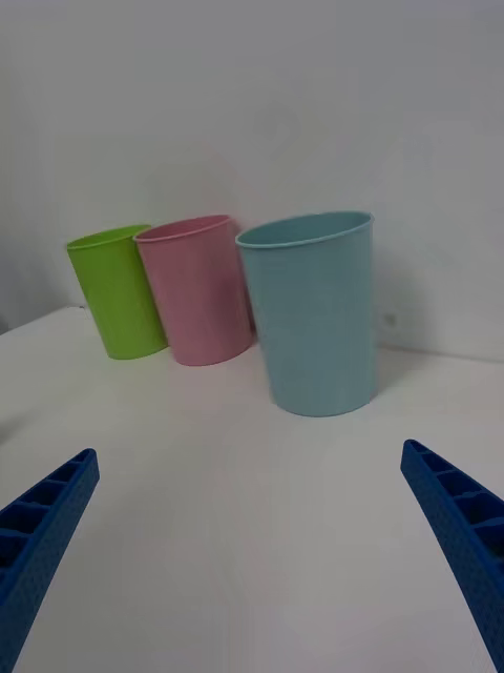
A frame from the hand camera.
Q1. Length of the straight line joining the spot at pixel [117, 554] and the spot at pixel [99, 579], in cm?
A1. 2.6 cm

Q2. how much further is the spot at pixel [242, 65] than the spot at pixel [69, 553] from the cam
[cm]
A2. 13.0 cm

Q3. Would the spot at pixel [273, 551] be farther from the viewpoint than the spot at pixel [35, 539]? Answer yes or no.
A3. yes

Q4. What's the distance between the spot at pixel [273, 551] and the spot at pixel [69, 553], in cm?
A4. 20.1 cm

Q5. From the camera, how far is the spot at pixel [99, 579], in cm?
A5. 37.0 cm

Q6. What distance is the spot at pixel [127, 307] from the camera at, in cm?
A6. 70.5 cm

